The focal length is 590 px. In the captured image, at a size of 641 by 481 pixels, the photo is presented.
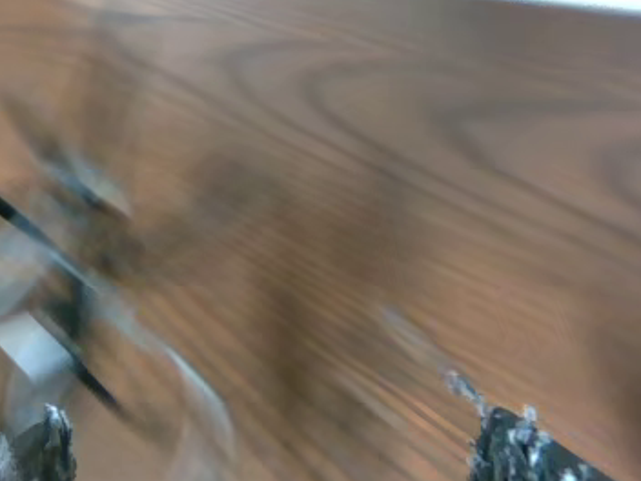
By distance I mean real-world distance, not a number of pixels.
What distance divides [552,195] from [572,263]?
0.04m

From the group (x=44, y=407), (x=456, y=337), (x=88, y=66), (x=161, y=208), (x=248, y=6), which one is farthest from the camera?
(x=88, y=66)

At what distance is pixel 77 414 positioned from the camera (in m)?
0.33

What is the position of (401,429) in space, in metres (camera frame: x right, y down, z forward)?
(0.036, 0.086, 0.271)

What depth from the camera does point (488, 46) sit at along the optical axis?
1.263 feet

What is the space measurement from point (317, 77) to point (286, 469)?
0.27m

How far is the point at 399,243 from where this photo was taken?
12.85 inches

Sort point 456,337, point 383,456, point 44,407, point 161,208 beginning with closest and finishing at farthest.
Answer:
point 383,456 < point 456,337 < point 44,407 < point 161,208

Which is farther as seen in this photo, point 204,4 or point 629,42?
point 204,4

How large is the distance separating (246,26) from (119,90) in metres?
0.12

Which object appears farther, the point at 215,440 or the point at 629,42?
the point at 629,42

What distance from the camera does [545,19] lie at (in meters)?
0.38

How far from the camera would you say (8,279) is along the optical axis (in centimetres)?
42.1

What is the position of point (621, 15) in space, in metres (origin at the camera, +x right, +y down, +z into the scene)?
(0.171, -0.129, 0.362)

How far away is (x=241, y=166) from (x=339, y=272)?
119 mm

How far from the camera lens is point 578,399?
0.839ft

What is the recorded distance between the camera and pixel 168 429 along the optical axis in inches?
12.13

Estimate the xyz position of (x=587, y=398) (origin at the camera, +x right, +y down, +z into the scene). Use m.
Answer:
(0.109, 0.066, 0.255)

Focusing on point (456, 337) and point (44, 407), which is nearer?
point (456, 337)

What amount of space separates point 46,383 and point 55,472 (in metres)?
0.30

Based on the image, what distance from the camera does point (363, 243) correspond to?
33.4cm

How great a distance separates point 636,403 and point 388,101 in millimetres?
224

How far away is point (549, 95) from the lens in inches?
13.69
